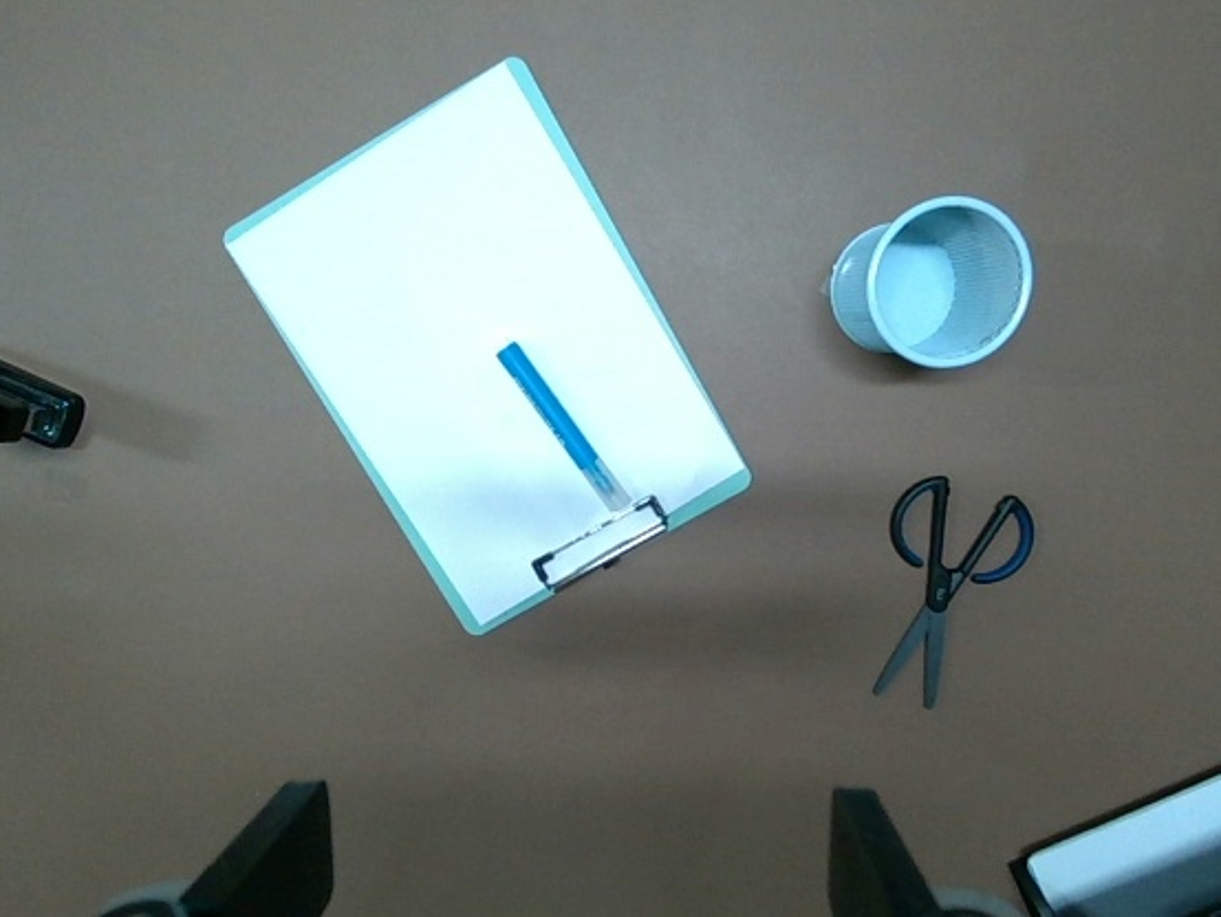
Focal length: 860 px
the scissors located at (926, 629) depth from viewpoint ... 59.0 cm
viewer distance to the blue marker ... 55.1 cm
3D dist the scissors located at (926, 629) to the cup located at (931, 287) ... 23.0 cm
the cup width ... 10.9 cm
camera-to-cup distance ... 54.4 cm
